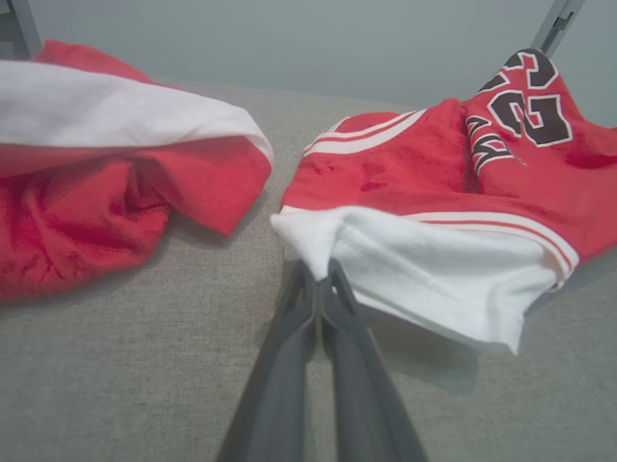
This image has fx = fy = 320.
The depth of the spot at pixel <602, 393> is 16 cm.
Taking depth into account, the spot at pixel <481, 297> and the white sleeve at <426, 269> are 3 cm apart.
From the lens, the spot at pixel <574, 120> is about 24 cm away.
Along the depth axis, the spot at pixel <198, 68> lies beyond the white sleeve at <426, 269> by 45 cm.
